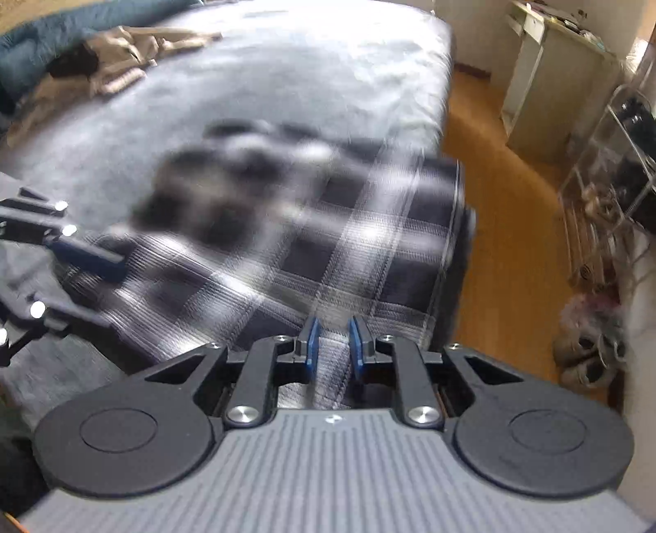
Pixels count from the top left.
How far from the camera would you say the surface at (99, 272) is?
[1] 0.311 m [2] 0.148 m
2
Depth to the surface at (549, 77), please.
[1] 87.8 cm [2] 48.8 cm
1
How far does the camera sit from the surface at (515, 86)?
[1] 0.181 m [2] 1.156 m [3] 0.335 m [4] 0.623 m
2
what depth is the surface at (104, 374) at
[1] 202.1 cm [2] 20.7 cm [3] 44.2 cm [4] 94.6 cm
2
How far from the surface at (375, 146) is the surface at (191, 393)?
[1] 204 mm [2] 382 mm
1
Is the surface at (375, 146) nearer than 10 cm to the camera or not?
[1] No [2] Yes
1
